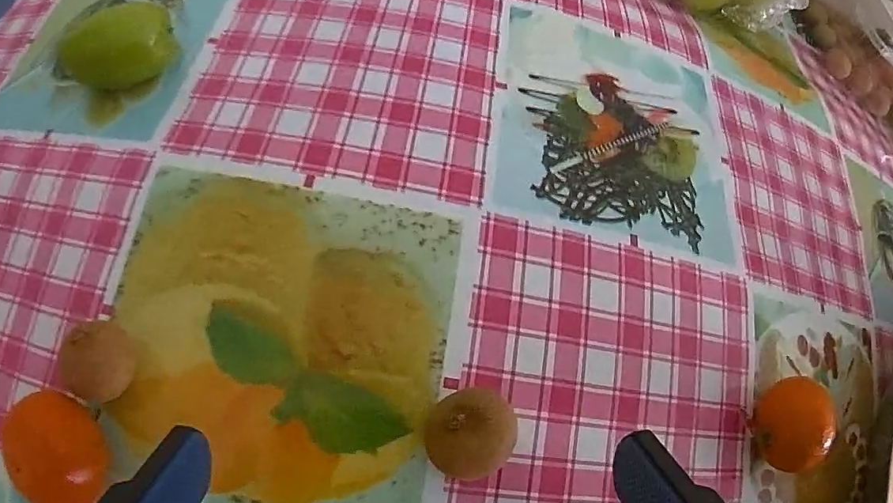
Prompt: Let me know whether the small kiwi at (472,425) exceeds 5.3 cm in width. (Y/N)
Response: N

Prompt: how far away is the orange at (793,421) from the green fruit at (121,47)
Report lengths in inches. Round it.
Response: 11

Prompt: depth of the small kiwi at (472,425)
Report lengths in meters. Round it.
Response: 0.12

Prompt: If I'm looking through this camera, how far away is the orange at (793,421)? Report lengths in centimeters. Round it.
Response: 13

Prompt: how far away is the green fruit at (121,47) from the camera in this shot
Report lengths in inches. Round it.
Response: 6

